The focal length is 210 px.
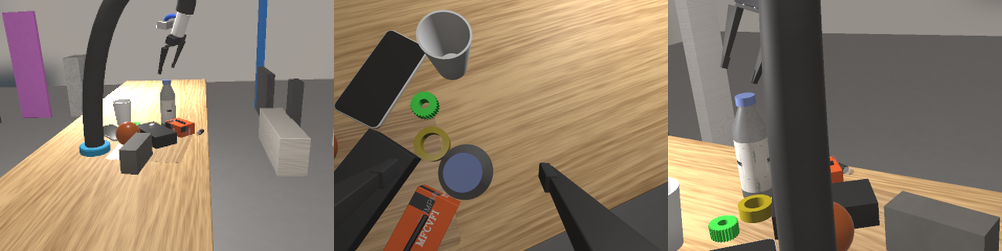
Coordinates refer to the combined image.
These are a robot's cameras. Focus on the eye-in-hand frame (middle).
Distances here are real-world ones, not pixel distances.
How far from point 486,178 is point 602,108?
271 millimetres

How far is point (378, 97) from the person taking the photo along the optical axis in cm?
32.0

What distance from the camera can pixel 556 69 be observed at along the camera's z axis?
0.374 meters

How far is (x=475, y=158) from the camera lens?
165 millimetres

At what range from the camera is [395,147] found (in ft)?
0.925

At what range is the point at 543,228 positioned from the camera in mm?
318

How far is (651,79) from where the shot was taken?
0.392 meters

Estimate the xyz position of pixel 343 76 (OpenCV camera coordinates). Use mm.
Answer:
(-247, -77, 329)

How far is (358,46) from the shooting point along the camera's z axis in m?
0.342

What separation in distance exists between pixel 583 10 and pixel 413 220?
45.8 cm

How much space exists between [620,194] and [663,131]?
0.470 feet

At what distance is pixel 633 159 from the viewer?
0.357 meters

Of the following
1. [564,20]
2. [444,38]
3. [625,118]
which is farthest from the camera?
[564,20]

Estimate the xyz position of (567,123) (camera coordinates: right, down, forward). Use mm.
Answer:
(112, -2, 356)

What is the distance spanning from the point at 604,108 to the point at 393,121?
13.84 inches

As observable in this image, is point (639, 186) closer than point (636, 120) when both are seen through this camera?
Yes

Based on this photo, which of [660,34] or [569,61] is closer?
[569,61]
